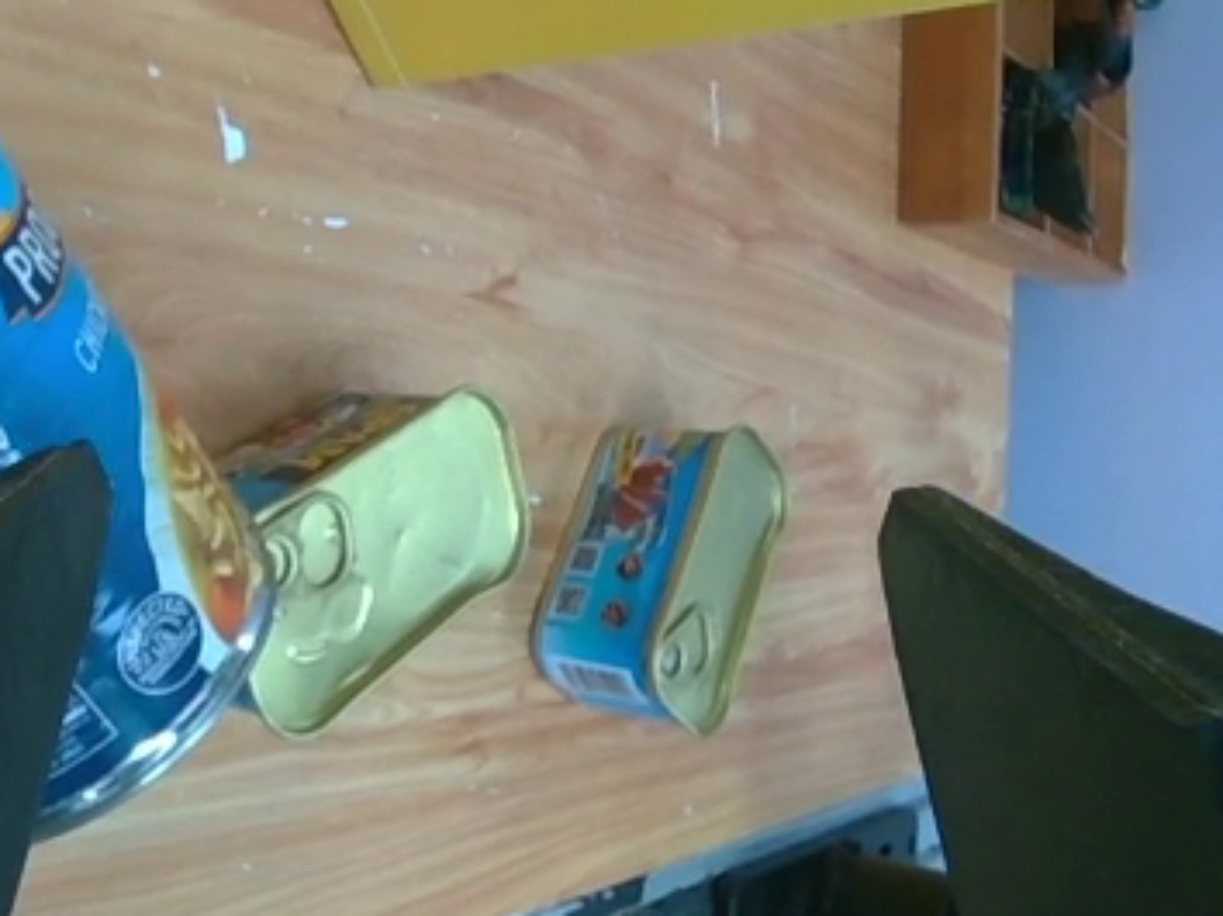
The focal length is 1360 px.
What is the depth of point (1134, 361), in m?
0.860
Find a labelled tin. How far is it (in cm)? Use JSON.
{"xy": [385, 499], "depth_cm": 32.4}
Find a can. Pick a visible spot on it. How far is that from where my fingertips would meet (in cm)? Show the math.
Where the fingertips would meet: pixel (487, 499), depth ≈ 14.9 cm
Can: pixel (654, 585), depth ≈ 42.9 cm
Forward = object depth − fingertip depth = 42.9 − 14.9 = 28.0 cm
Right of the fingertips ≈ 5.2 cm
Down from the fingertips ≈ 6.2 cm
Straight-line distance = √(forward² + right² + down²) = √(28.0² + 5.2² + 6.2²) = 29.1 cm
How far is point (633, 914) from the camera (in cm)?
49.7
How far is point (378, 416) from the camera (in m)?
0.345
